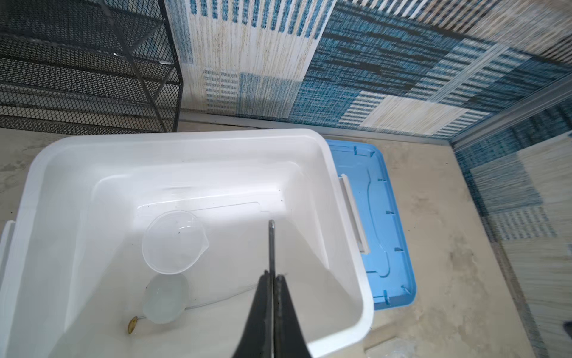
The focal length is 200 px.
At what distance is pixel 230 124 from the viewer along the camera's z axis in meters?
0.475

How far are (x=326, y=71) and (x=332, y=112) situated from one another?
125 mm

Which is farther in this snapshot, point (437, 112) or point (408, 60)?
point (437, 112)

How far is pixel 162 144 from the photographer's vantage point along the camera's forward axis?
233 mm

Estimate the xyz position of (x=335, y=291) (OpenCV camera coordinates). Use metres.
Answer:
(0.078, 0.142, 0.257)

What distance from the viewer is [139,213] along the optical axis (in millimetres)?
346

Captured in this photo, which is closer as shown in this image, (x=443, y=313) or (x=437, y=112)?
(x=443, y=313)

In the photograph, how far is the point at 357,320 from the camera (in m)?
0.212

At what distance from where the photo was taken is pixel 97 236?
0.261 metres

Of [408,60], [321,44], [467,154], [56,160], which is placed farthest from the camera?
[467,154]

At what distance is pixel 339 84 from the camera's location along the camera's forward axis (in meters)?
0.431

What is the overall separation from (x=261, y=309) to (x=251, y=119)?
1.522 feet

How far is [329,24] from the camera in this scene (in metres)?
0.322

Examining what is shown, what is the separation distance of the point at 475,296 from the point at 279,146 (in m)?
0.556

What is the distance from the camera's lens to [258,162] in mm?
314

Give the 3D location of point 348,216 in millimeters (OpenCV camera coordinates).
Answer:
(92, 51, 249)

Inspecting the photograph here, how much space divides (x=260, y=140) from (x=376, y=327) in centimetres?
39.3
